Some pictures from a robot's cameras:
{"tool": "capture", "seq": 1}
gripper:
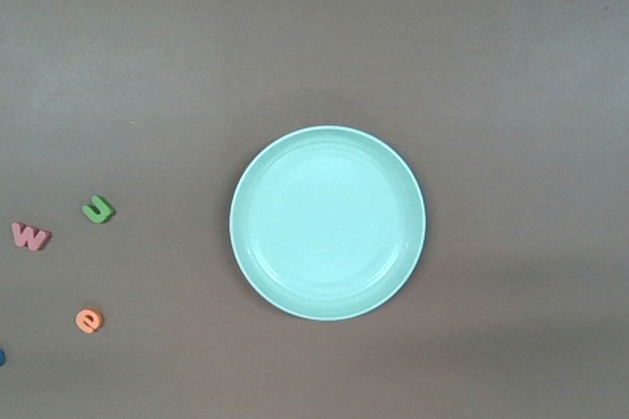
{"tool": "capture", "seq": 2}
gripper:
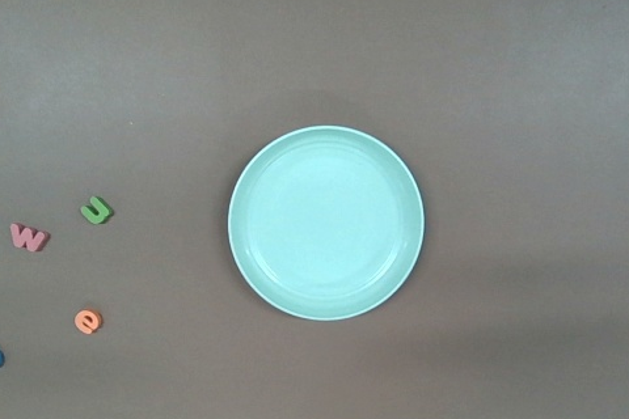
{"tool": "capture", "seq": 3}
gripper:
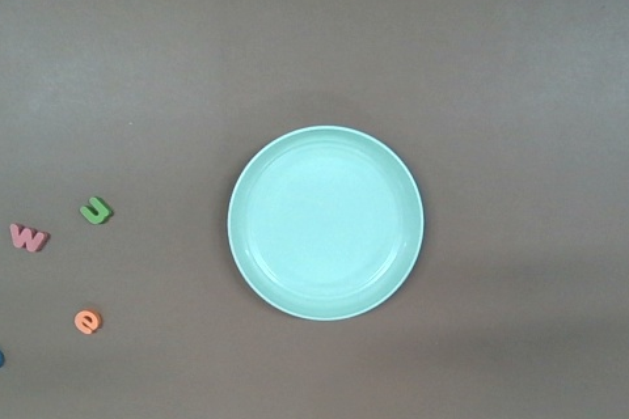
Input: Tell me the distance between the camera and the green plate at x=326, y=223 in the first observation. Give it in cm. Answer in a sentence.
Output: The range from the camera to the green plate at x=326, y=223 in the first observation is 53.4 cm.
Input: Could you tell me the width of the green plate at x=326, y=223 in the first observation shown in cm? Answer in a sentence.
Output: The breadth of the green plate at x=326, y=223 in the first observation shown is about 19.9 cm.
